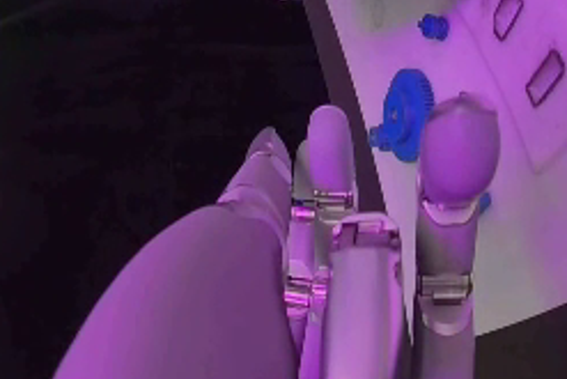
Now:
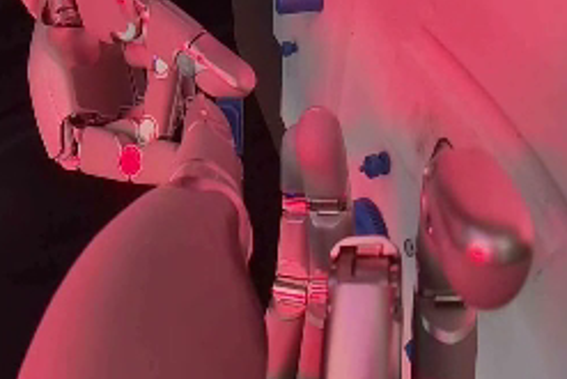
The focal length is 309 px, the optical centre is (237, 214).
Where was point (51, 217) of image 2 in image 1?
[74, 80]
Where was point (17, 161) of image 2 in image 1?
[41, 26]
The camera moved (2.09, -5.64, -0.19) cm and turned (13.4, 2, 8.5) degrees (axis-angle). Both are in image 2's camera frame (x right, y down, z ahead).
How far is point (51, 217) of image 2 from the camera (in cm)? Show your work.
Same point in image 1: (74, 80)
Lens distortion: too large to triangulate
Estimated depth ≈ 86.1 cm
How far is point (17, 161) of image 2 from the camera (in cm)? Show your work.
Same point in image 1: (41, 26)
Lens distortion: too large to triangulate
Estimated depth ≈ 100.2 cm
